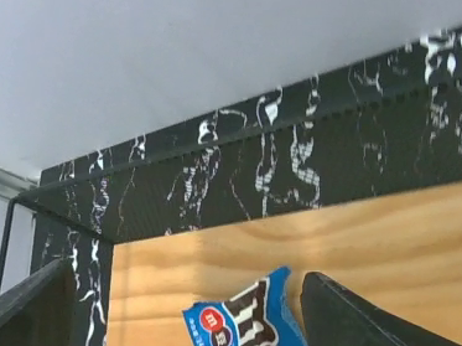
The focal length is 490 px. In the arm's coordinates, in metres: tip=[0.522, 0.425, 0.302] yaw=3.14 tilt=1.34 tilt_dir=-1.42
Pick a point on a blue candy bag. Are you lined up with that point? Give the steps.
Blue candy bag: pixel (248, 339)
Spot straight below the gripper: (316, 340)
Gap right in the image ≈ -0.024 m
Gap up in the image ≈ 0.000 m
Image right, in the arm's axes = (cos(yaw), sin(yaw)) = (cos(3.14), sin(3.14)) = (-1.000, 0.002)
Image up, in the arm's axes = (-sin(yaw), cos(yaw)) = (-0.002, -1.000)
Move = gap right × image right + gap up × image up = -0.024 × (-1.000, 0.002) + 0.000 × (-0.002, -1.000) = (0.024, 0.000) m
New position = tip + move = (0.522, 0.425) + (0.024, 0.000) = (0.546, 0.425) m
Distance to move = √(0.024² + 0.000²) = 0.024 m
Lined up (within 0.02 m)? 0.024 ≥ 0.02, so no
